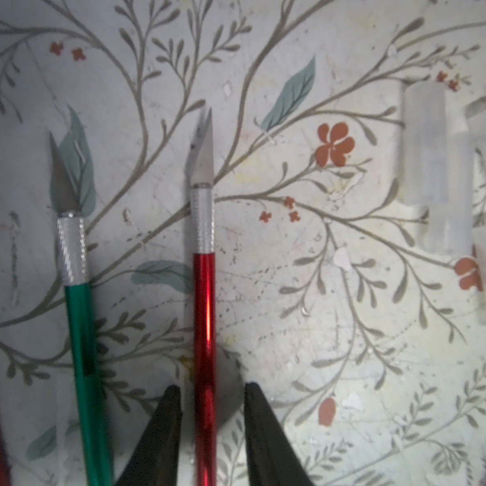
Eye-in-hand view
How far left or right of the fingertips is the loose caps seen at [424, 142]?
7.8 cm right
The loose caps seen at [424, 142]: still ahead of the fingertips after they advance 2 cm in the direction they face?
yes
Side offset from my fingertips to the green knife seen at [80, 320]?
4.1 cm left
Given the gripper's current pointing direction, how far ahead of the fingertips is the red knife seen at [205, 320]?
approx. 0.8 cm
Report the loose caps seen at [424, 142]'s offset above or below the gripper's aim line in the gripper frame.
7.4 cm up
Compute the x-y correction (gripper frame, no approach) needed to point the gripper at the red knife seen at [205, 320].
0.2 cm left and 2.5 cm up
